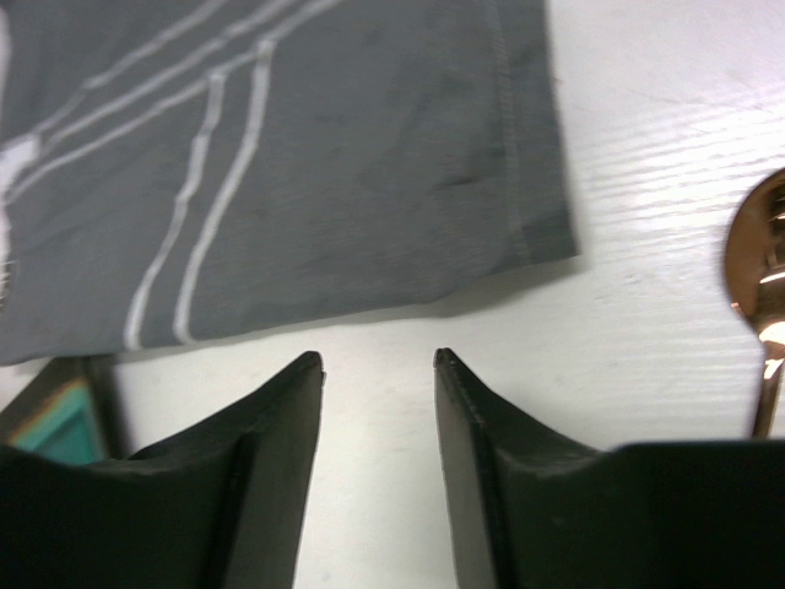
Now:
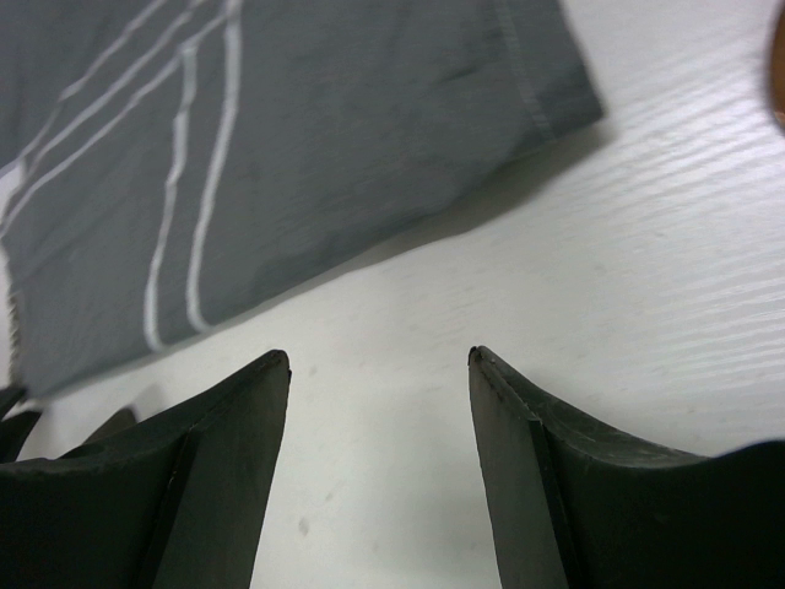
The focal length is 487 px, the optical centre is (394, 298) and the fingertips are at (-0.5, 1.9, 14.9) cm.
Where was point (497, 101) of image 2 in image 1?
[489, 216]
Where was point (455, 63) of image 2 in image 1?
[459, 171]
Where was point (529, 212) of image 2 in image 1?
[504, 315]
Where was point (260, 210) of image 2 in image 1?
[261, 249]
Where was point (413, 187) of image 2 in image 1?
[405, 271]
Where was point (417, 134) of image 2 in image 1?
[416, 225]
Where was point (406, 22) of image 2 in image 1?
[423, 117]
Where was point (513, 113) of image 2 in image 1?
[500, 235]
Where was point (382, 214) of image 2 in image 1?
[374, 287]
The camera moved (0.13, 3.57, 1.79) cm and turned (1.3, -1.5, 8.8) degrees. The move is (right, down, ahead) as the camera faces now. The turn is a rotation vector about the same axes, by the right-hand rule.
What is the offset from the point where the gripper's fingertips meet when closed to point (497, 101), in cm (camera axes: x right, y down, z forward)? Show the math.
Same point in image 1: (489, 216)
Lens distortion: small
With the camera's turn undone = (489, 216) rotated by (-1.3, 1.5, -8.8) degrees = (489, 212)
Disparity in y = 212 - 101 = 111 px
Pixels from centre = 212 - 298 = -86 px
Depth = (focal length * move down - pixels from centre * move ahead) / disparity = (487 * 3.57 - (-86) * 1.79) / 111 = (1738.59 - (-153.94)) / 111 = 1892.53 / 111 = 17.0 cm
Right of the camera = (x - centre x) * depth / focal length = (497 - 394) * 17.0 / 487 = 3.6 cm
Down from the camera = (y - centre y) * depth / focal length = (101 - 298) * 17.0 / 487 = -6.9 cm
Offset = (right, down, depth) - fingertips = (3.6, -6.9, 17.0) - (-0.5, 1.9, 14.9) = (4.1, -8.8, 2.1) cm
Is that point where the fingertips would close? no
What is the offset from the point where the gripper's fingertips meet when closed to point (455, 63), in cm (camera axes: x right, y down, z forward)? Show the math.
Same point in image 1: (459, 171)
Lens distortion: small
With the camera's turn undone = (459, 171) rotated by (-1.3, 1.5, -8.8) degrees = (452, 173)
Disparity in y = 173 - 63 = 110 px
Pixels from centre = 173 - 298 = -125 px
Depth = (focal length * move down - pixels from centre * move ahead) / disparity = (487 * 3.57 - (-125) * 1.79) / 110 = (1738.59 - (-223.75)) / 110 = 1962.34 / 110 = 17.8 cm
Right of the camera = (x - centre x) * depth / focal length = (455 - 394) * 17.8 / 487 = 2.2 cm
Down from the camera = (y - centre y) * depth / focal length = (63 - 298) * 17.8 / 487 = -8.6 cm
Offset = (right, down, depth) - fingertips = (2.2, -8.6, 17.8) - (-0.5, 1.9, 14.9) = (2.7, -10.5, 2.9) cm
Is that point where the fingertips would close? no
